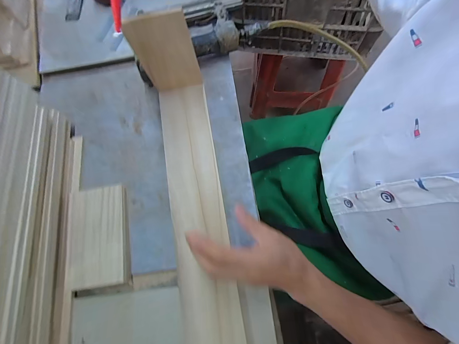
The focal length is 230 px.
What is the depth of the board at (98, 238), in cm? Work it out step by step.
Opposite edges: (97, 188), (96, 289)
Actual size ~ 15.8 cm
Apparent size = sqrt((97 - 96)**2 + (289 - 188)**2) = 101 px
Depth = focal length * actual size / apparent size = 230 * 15.8 / 101 = 36.0 cm
